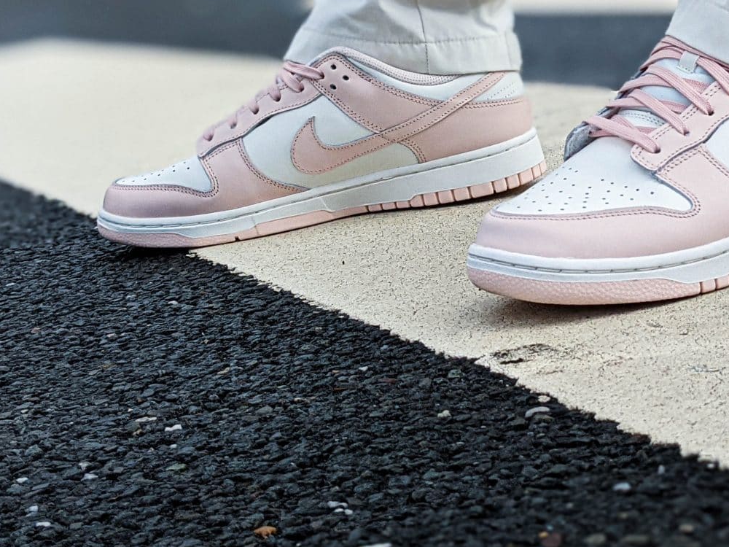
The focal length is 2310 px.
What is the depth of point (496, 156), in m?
1.377
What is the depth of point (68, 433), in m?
1.088
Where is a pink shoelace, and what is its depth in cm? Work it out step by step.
Position in the image: (660, 103)
Opposite edges: (591, 135), (724, 64)
Size in the image = sqrt((724 - 591)**2 + (135 - 64)**2) = 151 px
Real size ~ 7.7 cm
Depth = focal length * real size / size in the image = 2310 * 7.7 / 151 = 117.8 cm
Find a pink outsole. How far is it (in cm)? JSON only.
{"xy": [679, 289], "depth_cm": 115.7}
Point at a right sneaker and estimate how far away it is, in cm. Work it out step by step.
Position in the image: (334, 154)
Opposite edges: (97, 216), (527, 109)
Size in the image = sqrt((527 - 97)**2 + (216 - 109)**2) = 443 px
Real size ~ 26.0 cm
Depth = focal length * real size / size in the image = 2310 * 26.0 / 443 = 135.6 cm
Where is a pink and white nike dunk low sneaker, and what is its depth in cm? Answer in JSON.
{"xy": [706, 185], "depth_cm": 116.3}
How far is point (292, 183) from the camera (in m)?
1.362
